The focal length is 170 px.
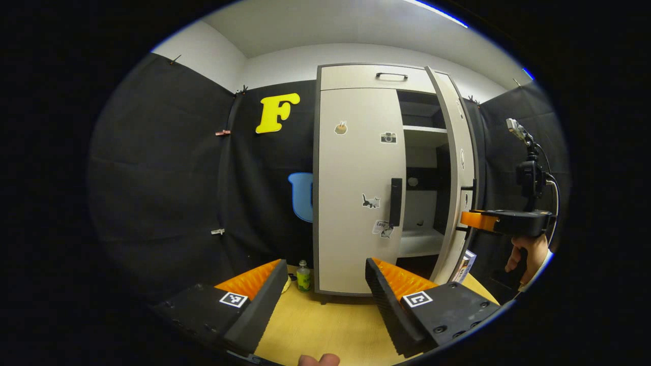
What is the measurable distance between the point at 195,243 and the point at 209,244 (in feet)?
0.407

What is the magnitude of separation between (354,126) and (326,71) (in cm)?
29.6

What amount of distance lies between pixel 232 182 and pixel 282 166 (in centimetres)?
36.2

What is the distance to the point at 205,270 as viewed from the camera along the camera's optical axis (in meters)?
0.666

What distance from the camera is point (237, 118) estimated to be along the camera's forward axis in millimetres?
931

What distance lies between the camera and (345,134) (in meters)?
0.460

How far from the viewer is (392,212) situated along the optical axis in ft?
1.327

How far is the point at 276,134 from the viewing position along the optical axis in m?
0.916

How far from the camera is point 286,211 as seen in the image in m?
0.934

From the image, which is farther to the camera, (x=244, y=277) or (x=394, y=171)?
(x=394, y=171)

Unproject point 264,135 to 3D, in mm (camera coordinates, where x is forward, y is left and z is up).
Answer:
(923, 379, 354)

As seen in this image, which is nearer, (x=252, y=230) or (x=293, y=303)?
(x=293, y=303)

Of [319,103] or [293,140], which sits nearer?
[319,103]

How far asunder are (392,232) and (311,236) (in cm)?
58.6

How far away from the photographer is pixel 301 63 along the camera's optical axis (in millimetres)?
921

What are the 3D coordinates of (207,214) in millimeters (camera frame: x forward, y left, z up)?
(785, 713, -202)

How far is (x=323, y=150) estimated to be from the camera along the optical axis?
47.3 centimetres

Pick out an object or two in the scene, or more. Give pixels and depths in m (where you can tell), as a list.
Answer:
- wooden floor (325,325)
- small green bottle (302,275): 0.658 m
